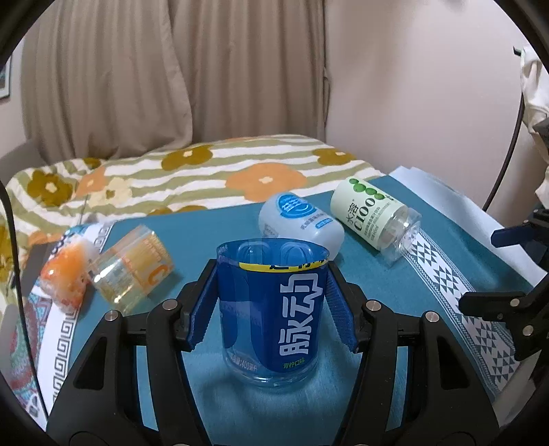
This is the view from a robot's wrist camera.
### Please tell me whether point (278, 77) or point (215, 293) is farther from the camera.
Point (278, 77)

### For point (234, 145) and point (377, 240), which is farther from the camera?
Point (234, 145)

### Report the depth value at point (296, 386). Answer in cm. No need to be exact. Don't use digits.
Eleven centimetres

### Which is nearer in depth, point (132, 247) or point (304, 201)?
Point (132, 247)

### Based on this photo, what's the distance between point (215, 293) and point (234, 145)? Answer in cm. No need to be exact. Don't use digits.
One hundred centimetres

